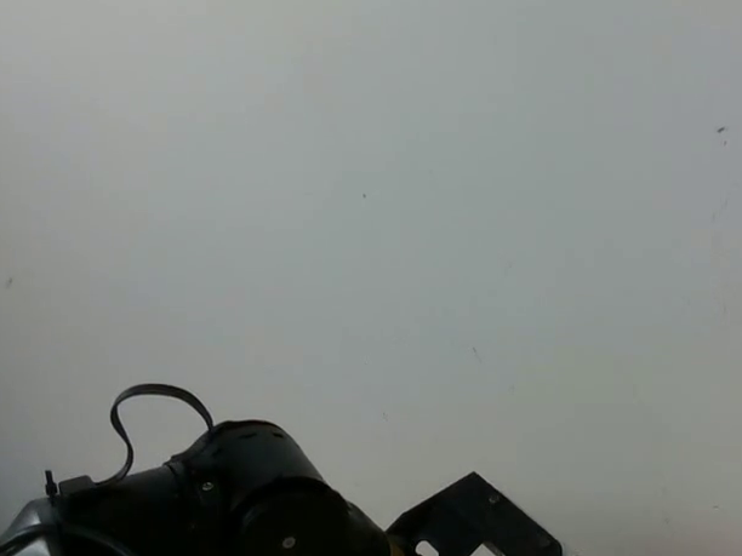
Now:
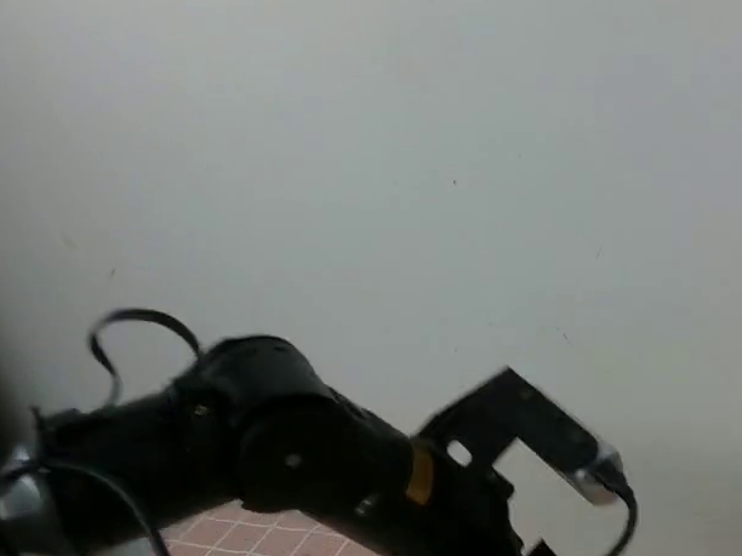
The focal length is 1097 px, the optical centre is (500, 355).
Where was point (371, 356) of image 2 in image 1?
[277, 369]
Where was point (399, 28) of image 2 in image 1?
[305, 38]
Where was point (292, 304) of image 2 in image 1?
[196, 316]
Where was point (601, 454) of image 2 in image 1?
moved
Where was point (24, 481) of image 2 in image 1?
moved
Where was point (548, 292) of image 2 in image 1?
[456, 305]
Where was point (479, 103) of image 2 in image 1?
[386, 115]
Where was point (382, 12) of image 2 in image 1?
[288, 22]
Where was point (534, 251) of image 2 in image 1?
[441, 264]
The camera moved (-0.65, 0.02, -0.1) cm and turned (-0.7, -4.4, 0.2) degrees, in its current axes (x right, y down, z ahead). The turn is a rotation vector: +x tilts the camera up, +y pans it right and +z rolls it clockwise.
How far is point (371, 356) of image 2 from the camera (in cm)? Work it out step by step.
Same point in image 1: (277, 369)
Lens distortion: small
With the camera's turn undone = (277, 369) rotated by (0.7, 4.4, -0.2) degrees = (364, 356)
Disparity in x = 364 - 371 = -7 px, too small to triangulate
Depth ~ 94.0 cm
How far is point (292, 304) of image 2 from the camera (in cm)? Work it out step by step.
Same point in image 1: (196, 316)
Lens distortion: small
With the camera's turn undone = (196, 316) rotated by (0.7, 4.4, -0.2) degrees = (285, 304)
Disparity in x = 285 - 292 = -7 px, too small to triangulate
Depth ~ 95.7 cm
